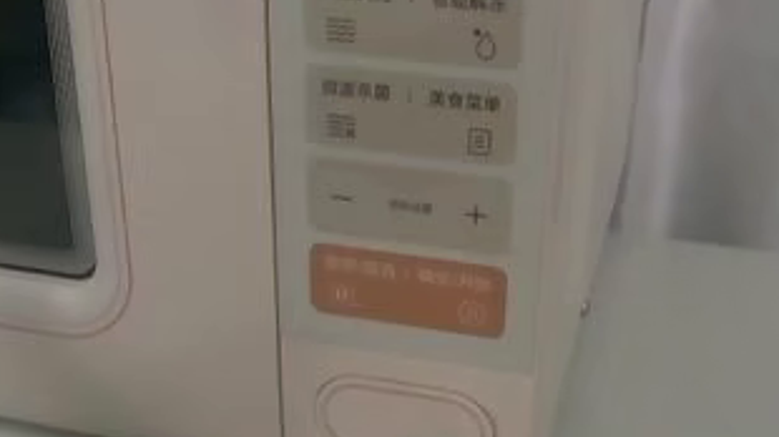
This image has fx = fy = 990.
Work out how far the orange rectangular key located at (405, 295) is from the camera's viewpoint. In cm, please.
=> 28.8 cm
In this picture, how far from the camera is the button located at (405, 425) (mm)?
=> 307 mm
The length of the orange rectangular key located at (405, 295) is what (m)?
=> 0.059 m
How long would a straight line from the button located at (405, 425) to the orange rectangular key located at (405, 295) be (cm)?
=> 4.6 cm
